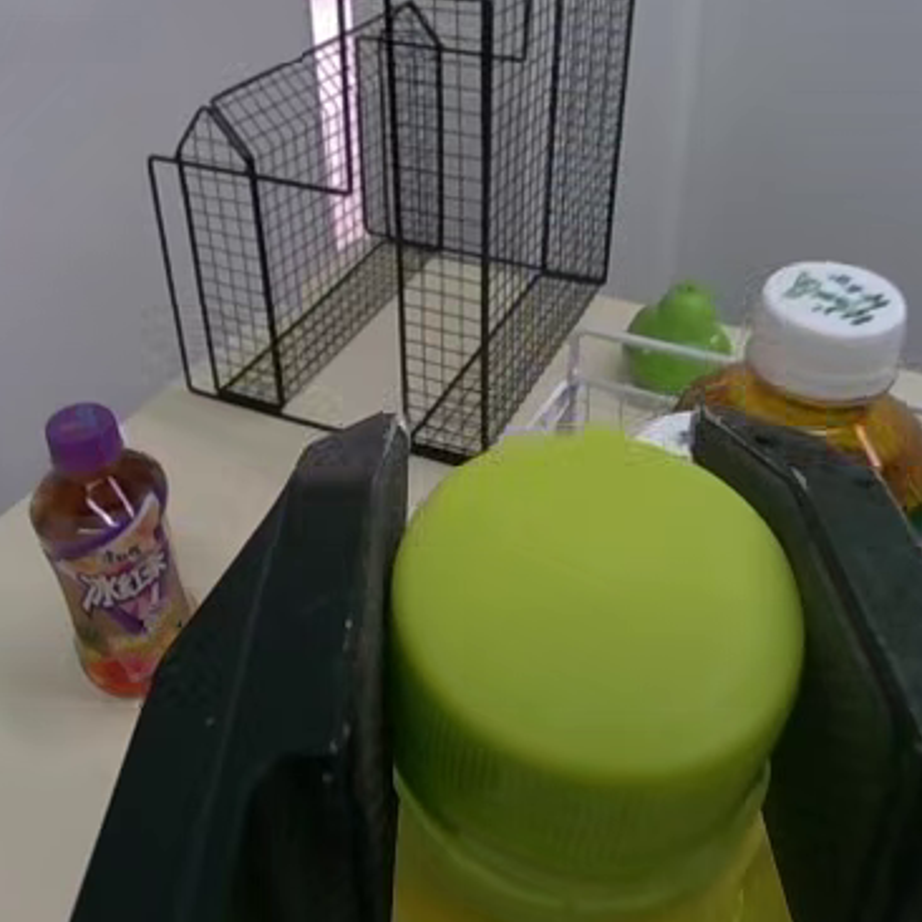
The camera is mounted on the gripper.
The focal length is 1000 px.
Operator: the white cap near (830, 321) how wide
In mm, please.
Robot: 28
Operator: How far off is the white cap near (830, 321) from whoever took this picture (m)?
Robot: 0.195
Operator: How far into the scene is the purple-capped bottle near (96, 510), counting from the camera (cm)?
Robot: 43.1
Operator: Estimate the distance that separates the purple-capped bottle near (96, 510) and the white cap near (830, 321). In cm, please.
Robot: 34.1
